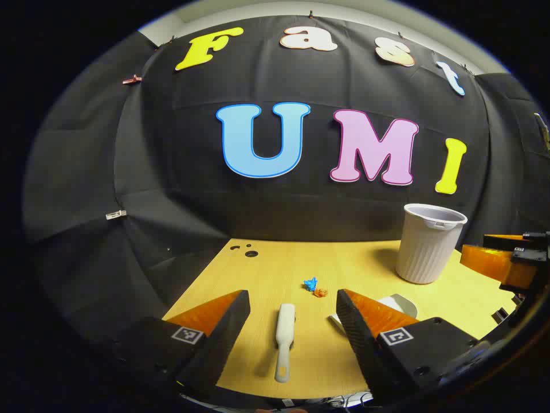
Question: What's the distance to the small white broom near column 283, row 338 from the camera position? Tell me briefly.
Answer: 27.2 cm.

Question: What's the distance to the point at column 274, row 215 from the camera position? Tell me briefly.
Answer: Close to 77.5 cm.

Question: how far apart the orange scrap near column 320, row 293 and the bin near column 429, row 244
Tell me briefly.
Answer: Straight line: 36.2 cm.

